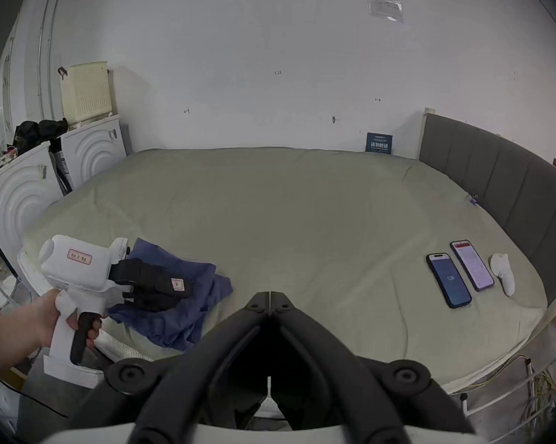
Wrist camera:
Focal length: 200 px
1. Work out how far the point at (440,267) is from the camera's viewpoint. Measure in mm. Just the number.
352
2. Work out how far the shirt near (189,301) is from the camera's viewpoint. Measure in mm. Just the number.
269
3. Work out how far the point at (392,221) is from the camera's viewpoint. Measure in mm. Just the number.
500
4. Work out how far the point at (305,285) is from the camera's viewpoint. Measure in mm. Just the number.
353
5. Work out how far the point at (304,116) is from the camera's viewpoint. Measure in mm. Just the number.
1083
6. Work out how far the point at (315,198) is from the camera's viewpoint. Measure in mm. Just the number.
609
